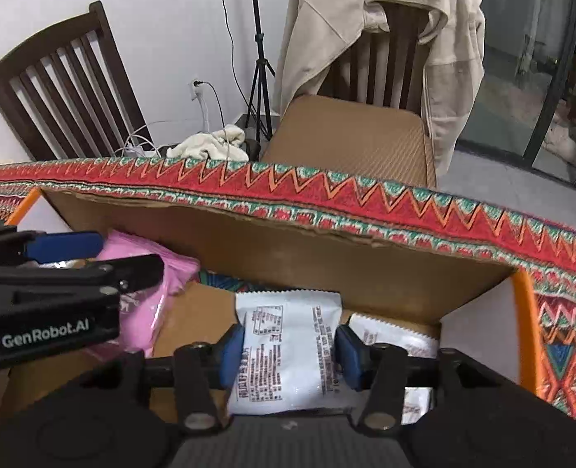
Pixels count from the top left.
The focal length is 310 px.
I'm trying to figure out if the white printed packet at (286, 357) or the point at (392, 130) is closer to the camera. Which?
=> The white printed packet at (286, 357)
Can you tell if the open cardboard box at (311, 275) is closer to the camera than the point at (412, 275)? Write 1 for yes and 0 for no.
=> 0
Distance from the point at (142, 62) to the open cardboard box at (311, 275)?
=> ~103.4 centimetres
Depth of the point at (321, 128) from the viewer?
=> ~72.4 centimetres
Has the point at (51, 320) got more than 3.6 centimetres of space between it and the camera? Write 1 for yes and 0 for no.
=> 1
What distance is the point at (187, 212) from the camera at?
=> ~15.7 centimetres
